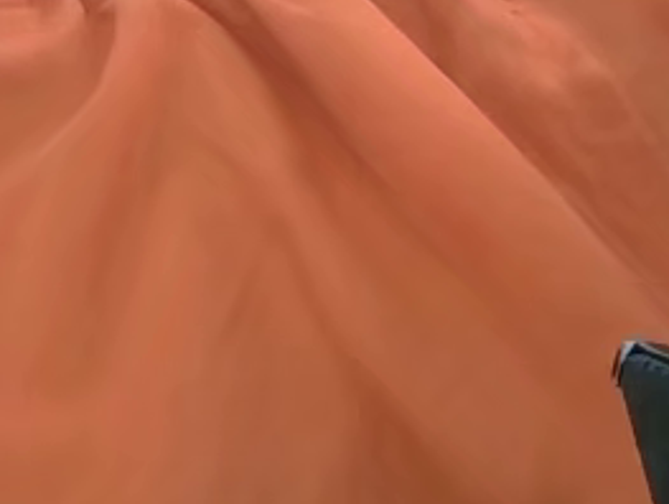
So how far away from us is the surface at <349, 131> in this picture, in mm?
183 mm
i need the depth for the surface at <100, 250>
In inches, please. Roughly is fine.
7 in
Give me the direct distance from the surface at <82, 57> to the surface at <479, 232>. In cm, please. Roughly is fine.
10 cm
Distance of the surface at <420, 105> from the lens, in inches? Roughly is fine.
7 in
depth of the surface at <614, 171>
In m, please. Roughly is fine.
0.18 m
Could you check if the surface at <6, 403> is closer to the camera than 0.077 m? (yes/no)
no
